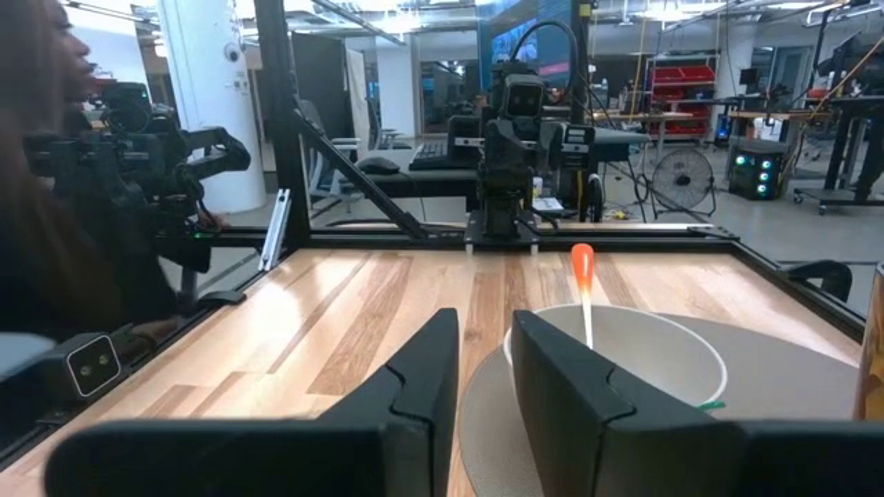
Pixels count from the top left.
For the fingertips to be even with the orange handle at (582, 250), the arm must advance 300 mm.
The lateral shift required before the jaws line up with the orange handle at (582, 250) is 118 mm right.
